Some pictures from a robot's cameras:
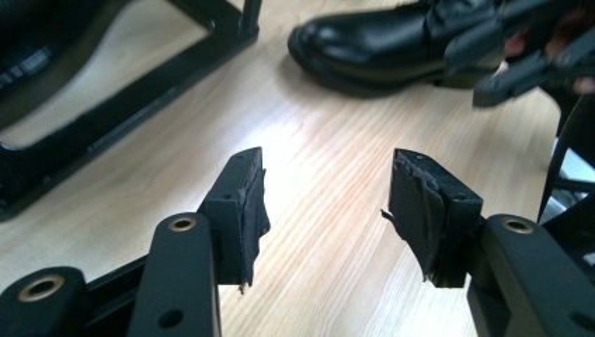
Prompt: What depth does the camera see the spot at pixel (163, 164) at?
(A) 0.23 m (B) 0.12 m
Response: (A) 0.23 m

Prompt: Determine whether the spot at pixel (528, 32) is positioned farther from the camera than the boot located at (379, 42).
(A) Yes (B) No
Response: (B) No

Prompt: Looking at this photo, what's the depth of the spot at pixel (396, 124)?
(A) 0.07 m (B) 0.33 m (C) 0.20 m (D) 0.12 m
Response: (B) 0.33 m

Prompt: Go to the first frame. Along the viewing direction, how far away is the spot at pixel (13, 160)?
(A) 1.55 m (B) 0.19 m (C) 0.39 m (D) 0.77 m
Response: (B) 0.19 m

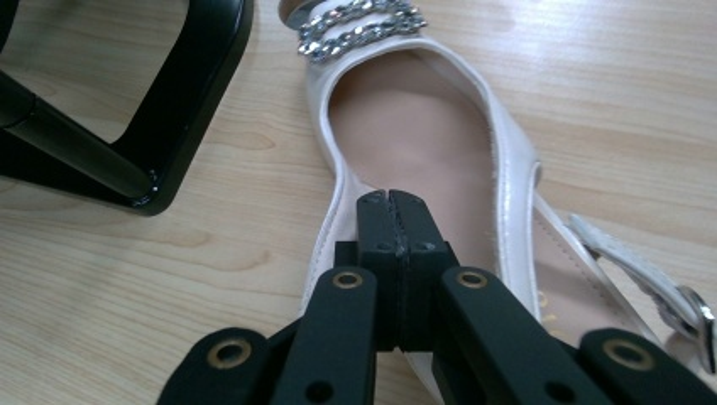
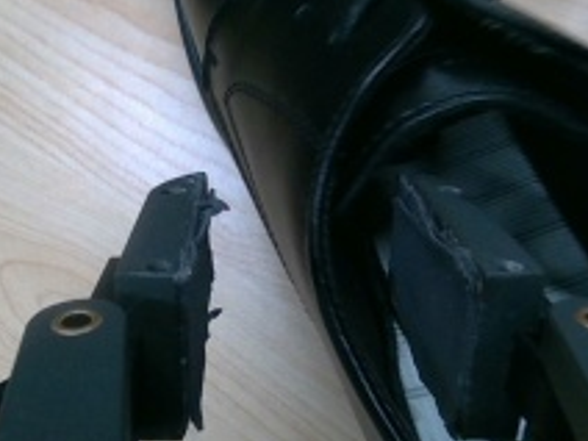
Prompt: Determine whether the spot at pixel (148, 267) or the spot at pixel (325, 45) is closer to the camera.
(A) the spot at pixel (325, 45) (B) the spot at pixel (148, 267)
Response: (B) the spot at pixel (148, 267)

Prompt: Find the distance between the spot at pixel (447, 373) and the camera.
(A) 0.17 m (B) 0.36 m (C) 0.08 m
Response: (C) 0.08 m

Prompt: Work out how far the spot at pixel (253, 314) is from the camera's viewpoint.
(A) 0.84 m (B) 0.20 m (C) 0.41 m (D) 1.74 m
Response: (B) 0.20 m

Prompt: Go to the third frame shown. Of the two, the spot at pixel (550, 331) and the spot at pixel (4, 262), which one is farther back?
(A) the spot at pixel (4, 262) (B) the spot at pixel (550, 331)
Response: (A) the spot at pixel (4, 262)

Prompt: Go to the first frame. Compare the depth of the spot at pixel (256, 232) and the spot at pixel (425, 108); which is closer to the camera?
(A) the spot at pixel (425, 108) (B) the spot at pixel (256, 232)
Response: (B) the spot at pixel (256, 232)

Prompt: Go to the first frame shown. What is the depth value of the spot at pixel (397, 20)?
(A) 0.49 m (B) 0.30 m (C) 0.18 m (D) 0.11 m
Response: (B) 0.30 m

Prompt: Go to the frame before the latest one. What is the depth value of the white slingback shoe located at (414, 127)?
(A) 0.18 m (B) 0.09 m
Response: (A) 0.18 m

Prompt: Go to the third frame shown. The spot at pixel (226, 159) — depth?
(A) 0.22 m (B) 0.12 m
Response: (A) 0.22 m

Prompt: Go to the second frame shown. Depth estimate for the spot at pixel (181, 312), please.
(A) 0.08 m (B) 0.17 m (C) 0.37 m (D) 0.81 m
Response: (B) 0.17 m

